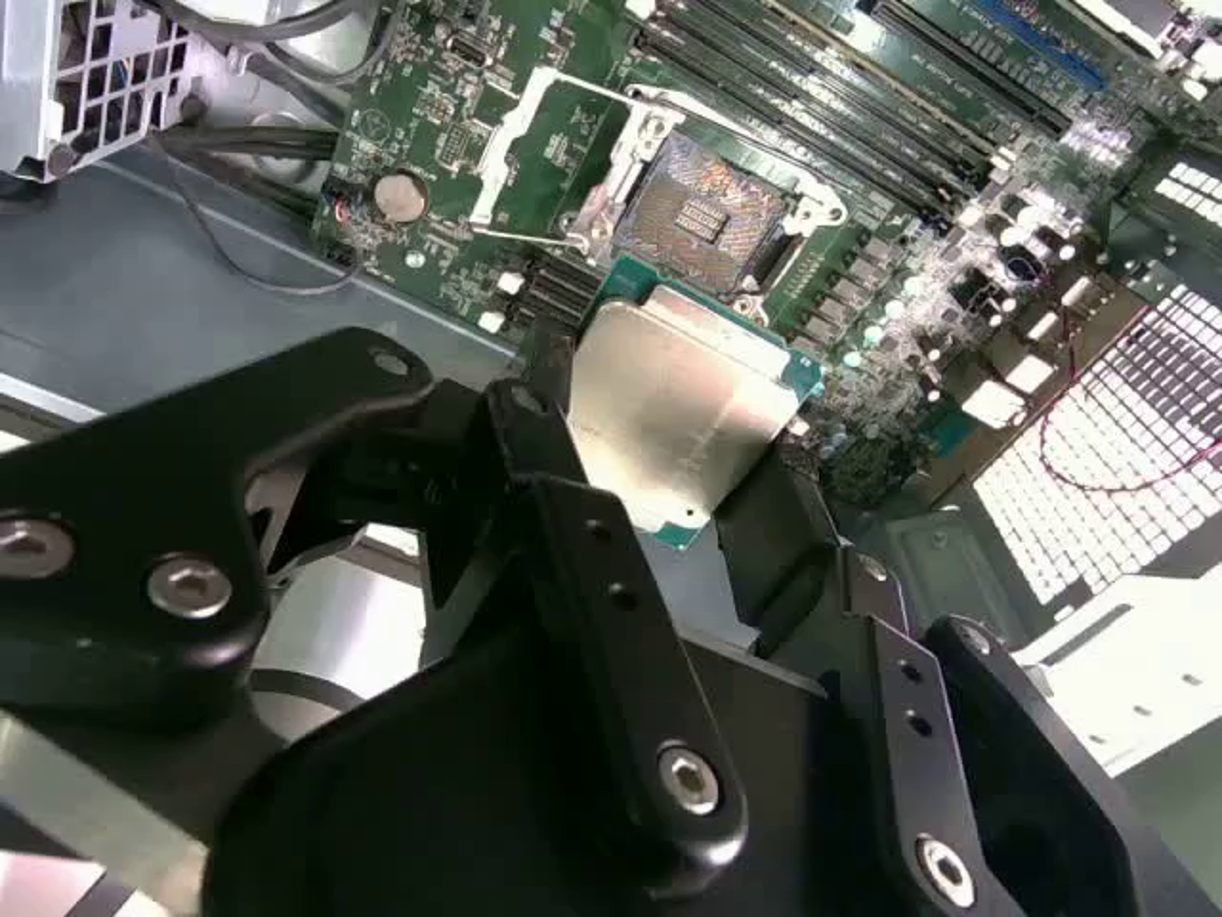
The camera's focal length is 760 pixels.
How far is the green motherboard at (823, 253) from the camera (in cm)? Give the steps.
Actual size ≈ 32.9 cm
Opposite edges: (331, 253), (1106, 253)
Size in the image = 1106 - 331 = 775 px
Depth = focal length · actual size / size in the image = 760 · 32.9 / 775 = 32.3 cm
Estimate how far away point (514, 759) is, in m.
0.067
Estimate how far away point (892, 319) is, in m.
0.336
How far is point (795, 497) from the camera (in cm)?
13.7
